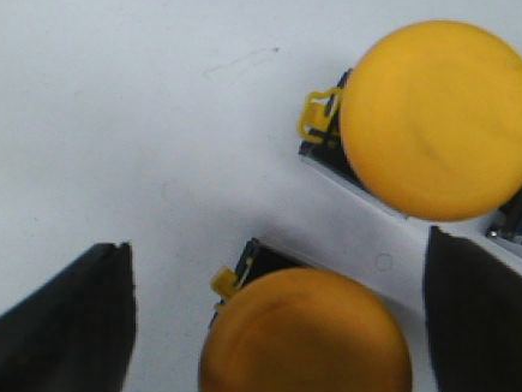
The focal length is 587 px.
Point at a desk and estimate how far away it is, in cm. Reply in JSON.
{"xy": [132, 60], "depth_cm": 18.3}
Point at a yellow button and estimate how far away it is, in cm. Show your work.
Position in the image: (306, 369)
Endpoints: (203, 347), (407, 347)
Span in the image = 407 - 203 = 204 px
Real span: about 3.7 cm
Depth = focal length * real span / span in the image = 587 * 3.7 / 204 = 10.6 cm
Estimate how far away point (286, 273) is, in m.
0.11
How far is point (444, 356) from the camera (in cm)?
11.1
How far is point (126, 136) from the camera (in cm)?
18.1
